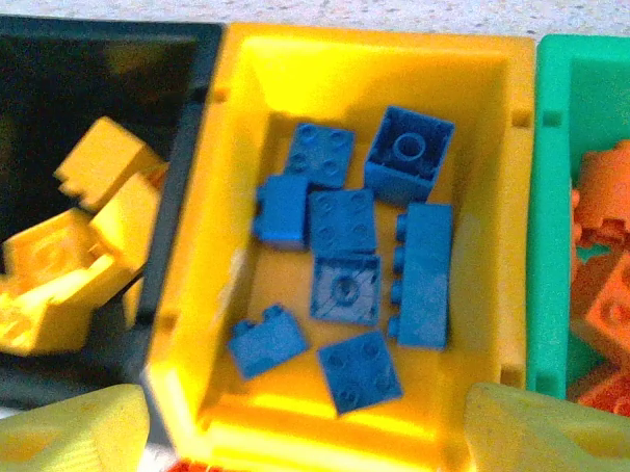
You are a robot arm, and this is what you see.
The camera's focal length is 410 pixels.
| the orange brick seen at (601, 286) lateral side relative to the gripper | right |
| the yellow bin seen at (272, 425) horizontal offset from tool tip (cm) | 1.2 left |
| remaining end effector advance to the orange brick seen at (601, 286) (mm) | 62 |
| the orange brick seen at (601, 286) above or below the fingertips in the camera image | above |
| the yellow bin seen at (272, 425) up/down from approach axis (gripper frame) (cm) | 6.3 down |
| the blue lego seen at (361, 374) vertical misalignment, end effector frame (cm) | 5.7 down |
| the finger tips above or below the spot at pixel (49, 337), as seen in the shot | below |
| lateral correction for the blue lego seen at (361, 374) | right |
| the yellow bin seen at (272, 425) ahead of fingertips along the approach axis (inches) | 1.9 |
